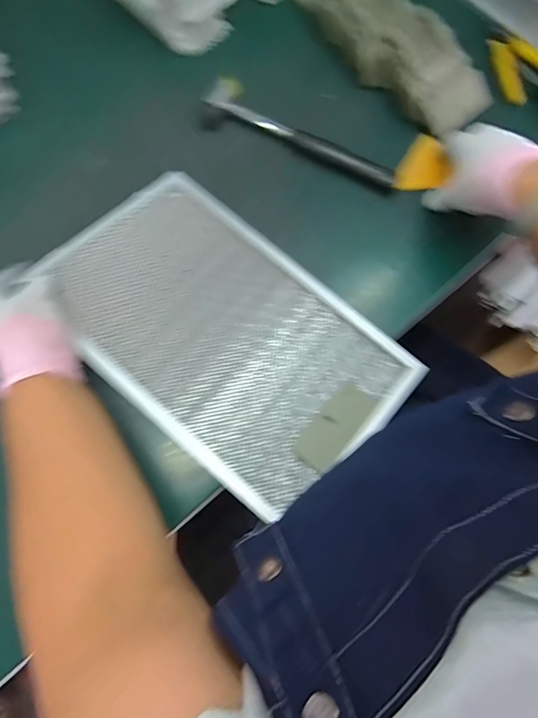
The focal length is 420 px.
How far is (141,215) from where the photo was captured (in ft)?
1.48

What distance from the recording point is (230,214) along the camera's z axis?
45.1 centimetres

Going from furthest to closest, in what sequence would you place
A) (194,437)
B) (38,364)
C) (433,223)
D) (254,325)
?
(433,223) → (254,325) → (194,437) → (38,364)

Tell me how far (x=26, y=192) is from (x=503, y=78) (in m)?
0.60

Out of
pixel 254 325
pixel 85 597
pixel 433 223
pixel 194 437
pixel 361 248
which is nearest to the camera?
pixel 85 597

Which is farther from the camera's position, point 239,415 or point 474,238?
point 474,238

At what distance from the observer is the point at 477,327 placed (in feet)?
2.07

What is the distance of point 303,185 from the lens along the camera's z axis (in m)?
0.50

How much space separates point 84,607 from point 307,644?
0.14 m

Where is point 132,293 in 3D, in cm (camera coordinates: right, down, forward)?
(-13.6, -6.5, 42.0)

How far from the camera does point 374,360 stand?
41.3cm

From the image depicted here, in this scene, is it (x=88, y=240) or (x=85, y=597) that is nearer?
(x=85, y=597)

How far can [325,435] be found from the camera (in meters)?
0.39

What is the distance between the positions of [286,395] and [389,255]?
0.23 metres

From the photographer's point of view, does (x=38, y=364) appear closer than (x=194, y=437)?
Yes

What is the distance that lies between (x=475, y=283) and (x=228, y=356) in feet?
1.31

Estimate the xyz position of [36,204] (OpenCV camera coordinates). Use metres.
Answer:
(-0.291, -0.193, 0.527)

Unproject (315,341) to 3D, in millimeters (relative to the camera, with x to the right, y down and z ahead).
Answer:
(46, -17, 419)

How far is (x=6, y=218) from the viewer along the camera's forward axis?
1.697 ft

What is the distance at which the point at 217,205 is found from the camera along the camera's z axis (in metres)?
0.46

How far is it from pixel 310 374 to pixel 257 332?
0.220ft

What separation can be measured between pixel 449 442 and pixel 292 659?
0.14 metres

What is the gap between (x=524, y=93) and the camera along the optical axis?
507 mm
